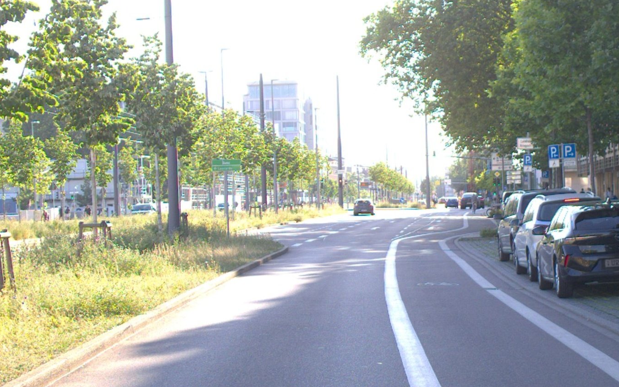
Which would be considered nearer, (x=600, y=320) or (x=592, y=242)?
(x=600, y=320)

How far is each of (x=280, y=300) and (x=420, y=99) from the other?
55.2 meters

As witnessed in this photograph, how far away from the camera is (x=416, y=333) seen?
729 inches

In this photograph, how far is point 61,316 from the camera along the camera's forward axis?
19.6m

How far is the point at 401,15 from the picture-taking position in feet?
249

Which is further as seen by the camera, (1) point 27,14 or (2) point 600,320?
(1) point 27,14

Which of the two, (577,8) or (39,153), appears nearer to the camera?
(577,8)

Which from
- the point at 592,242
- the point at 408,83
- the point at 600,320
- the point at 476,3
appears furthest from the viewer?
the point at 408,83

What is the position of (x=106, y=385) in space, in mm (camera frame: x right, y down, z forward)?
(-1732, 1637, 13460)

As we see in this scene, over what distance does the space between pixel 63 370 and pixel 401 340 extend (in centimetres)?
502

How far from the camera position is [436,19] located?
76.0m

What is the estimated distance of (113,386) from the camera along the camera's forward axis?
13301mm

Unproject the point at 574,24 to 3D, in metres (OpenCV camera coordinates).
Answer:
(5.52, -3.50, 32.67)

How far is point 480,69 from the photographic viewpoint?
7611 cm

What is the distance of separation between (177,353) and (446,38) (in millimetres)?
59929

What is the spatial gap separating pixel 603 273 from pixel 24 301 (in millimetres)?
8418

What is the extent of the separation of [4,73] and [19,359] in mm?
7781

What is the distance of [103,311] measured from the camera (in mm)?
19788

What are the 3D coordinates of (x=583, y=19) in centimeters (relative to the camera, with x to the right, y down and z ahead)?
(569, -360, 3252)

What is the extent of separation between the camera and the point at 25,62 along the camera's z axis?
21590 mm

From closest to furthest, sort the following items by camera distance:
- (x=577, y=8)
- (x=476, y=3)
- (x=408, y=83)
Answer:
(x=577, y=8) → (x=476, y=3) → (x=408, y=83)

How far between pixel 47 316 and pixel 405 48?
58.9 meters

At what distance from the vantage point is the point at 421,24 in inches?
2974
